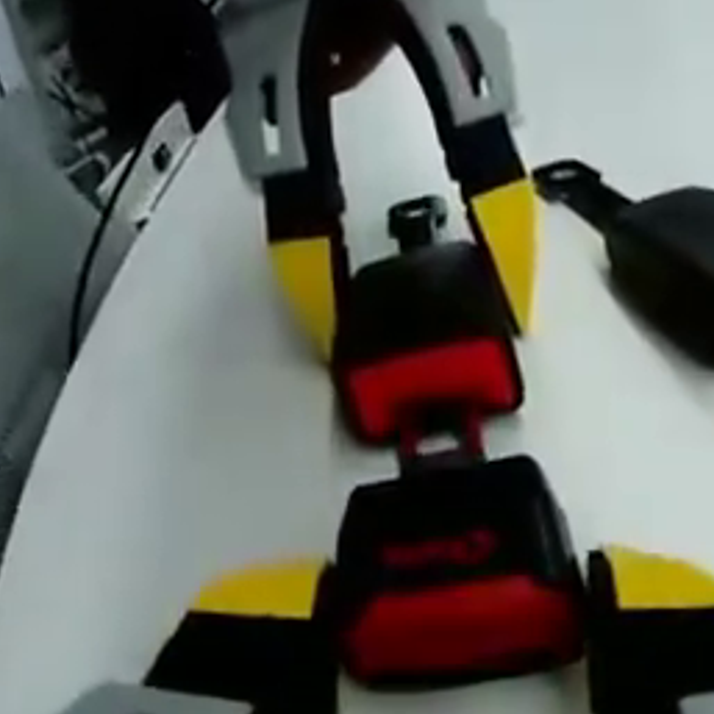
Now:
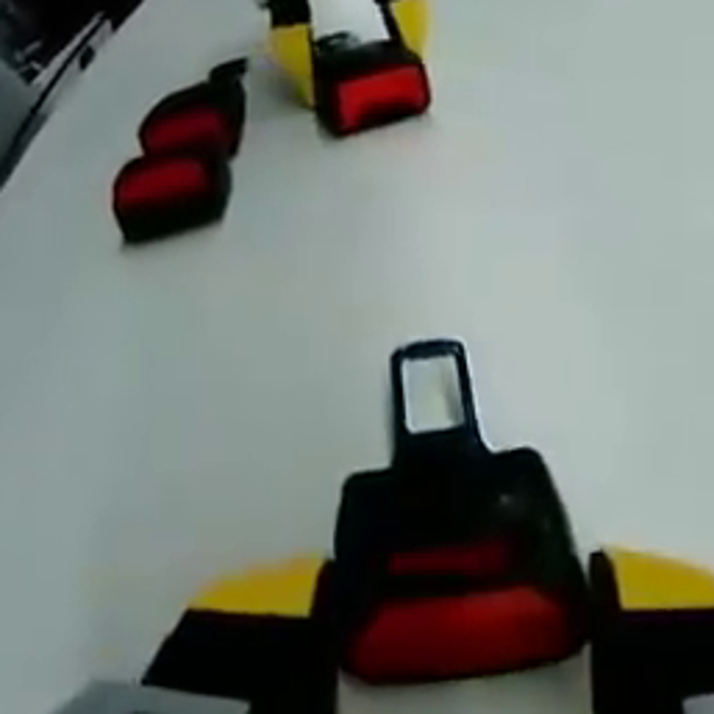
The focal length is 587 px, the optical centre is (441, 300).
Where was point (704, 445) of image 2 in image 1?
out of view
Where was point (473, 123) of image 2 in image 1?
out of view
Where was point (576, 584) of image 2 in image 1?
on the gripper
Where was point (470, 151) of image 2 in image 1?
out of view
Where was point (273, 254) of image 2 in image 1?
hidden
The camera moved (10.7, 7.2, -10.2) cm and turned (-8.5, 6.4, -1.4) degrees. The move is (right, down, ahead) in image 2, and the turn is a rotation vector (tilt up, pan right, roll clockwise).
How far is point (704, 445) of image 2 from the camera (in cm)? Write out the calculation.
Same point in image 1: out of view, so can't triangulate
Depth: about 14.2 cm
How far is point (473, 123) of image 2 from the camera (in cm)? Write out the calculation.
Same point in image 1: out of view, so can't triangulate
Depth: about 27.6 cm
